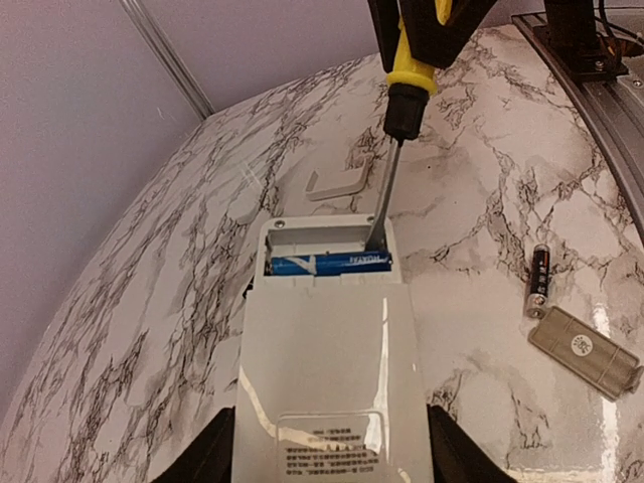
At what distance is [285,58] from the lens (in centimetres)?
63.6

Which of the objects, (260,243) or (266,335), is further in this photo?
(260,243)

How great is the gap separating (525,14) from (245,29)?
0.550 m

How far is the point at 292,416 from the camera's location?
0.085 metres

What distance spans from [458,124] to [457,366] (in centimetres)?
22.6

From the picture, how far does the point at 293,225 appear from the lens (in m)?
0.131

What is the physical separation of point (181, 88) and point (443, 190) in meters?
0.750

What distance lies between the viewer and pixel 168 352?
251 millimetres

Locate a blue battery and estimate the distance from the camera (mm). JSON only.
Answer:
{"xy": [327, 264], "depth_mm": 119}

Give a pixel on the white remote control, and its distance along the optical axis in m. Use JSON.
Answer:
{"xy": [327, 363], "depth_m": 0.094}

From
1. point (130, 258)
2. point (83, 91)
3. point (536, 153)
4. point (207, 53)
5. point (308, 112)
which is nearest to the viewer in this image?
point (536, 153)

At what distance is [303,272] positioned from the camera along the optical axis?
118 millimetres

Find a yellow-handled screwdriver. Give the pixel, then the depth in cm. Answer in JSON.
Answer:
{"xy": [412, 60], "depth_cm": 10.5}

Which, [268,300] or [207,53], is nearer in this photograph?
[268,300]

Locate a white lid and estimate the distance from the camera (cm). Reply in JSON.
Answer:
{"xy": [337, 185], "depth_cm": 29.6}

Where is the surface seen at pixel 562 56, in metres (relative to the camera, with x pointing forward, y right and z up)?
(0.281, 0.267, 0.218)

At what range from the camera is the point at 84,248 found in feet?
1.702

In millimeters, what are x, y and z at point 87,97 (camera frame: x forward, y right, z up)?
(518, -483, 304)

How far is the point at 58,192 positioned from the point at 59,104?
175mm

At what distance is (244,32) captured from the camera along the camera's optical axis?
608 mm

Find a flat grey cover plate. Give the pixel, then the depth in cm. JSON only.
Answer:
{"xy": [584, 348], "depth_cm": 12.4}

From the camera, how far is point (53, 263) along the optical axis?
0.465m
